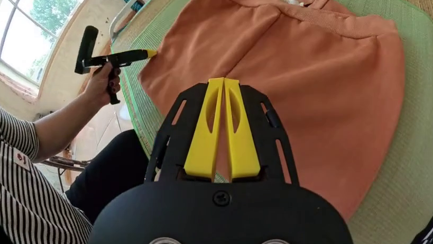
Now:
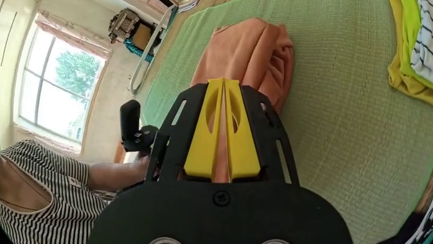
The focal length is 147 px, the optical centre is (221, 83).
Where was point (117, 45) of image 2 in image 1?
out of view
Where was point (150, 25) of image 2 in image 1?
out of view
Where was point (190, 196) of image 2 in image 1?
on the gripper
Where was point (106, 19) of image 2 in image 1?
out of view
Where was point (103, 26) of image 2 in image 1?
out of view
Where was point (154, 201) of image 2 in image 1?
on the gripper
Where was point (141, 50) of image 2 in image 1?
out of view
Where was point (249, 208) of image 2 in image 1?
on the gripper
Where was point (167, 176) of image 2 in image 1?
on the gripper
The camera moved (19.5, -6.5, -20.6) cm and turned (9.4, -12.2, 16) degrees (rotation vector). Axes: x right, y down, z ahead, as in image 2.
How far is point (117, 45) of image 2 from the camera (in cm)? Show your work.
Match in image 1: out of view, so can't triangulate
Depth ≈ 256.9 cm
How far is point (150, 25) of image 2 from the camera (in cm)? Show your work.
Match in image 1: out of view, so can't triangulate
Depth ≈ 237.9 cm
